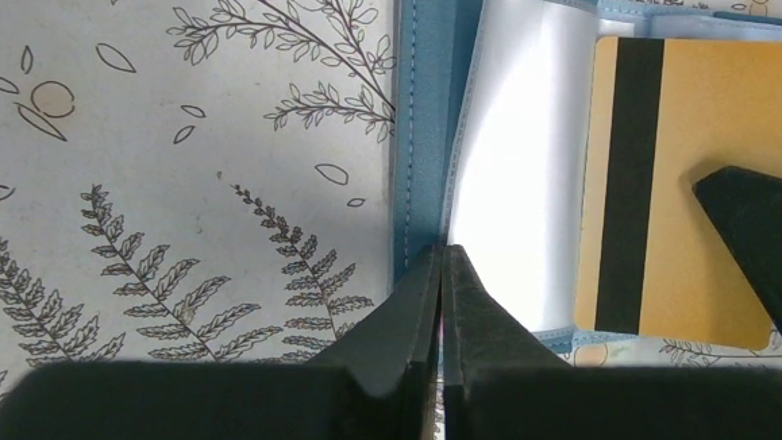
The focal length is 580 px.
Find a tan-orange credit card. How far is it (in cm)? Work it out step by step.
Position in the image: (693, 97)
Edges: (673, 337), (700, 41)
Apparent span = sqrt((700 - 673)**2 + (337 - 41)**2) = 297 px
True span ~ 8.4 cm
Distance = focal length * true span / apparent span = 580 * 8.4 / 297 = 16.4 cm
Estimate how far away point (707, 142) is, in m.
0.159
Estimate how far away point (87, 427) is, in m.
0.031
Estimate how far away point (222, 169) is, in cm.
13.0
